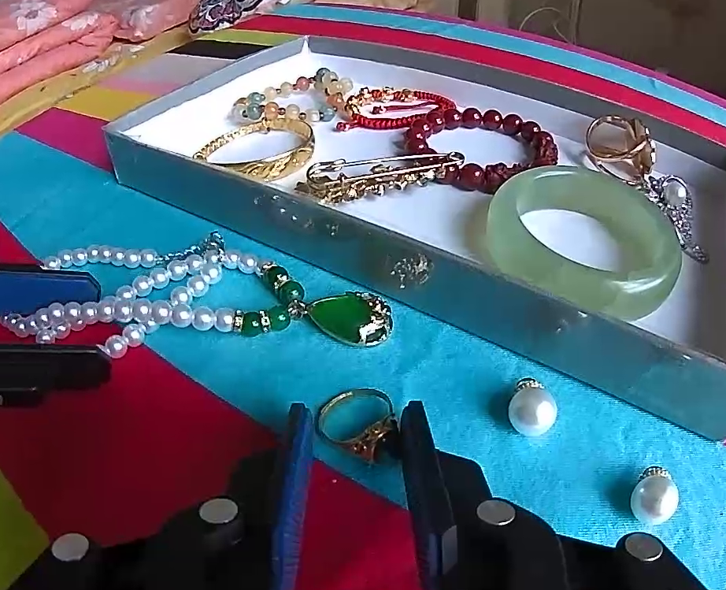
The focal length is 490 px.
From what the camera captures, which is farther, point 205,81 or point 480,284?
point 205,81

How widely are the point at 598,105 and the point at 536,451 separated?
0.20 m

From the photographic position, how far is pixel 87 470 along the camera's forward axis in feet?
0.39

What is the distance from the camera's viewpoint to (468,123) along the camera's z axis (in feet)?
0.83

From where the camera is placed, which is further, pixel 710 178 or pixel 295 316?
pixel 710 178

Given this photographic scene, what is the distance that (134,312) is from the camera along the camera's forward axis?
0.520 feet

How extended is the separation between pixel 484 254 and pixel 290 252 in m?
0.07

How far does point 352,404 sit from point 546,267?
0.08 m

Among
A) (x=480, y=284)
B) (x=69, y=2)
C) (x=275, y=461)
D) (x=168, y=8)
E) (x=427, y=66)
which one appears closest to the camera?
(x=275, y=461)

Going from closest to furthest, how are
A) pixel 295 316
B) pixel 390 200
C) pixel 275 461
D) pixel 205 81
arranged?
pixel 275 461 < pixel 295 316 < pixel 390 200 < pixel 205 81

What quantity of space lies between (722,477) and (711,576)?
0.03 m

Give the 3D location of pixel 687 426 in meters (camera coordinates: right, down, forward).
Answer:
(0.101, 0.040, 0.122)

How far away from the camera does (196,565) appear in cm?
6.3

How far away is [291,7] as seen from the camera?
53.9 centimetres

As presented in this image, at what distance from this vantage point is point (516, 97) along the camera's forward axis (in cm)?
25.7

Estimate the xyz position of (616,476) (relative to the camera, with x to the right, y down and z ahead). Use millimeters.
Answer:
(72, 51, 117)

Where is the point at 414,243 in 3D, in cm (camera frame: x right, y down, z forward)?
(1.5, -1.5, 14.2)

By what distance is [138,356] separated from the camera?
0.15 metres

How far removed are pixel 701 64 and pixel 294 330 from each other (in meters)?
1.15

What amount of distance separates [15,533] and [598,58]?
21.57 inches

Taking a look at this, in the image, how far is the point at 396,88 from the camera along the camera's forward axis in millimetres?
292

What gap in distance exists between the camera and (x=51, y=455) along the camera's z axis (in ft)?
0.40

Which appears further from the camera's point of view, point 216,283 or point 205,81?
point 205,81
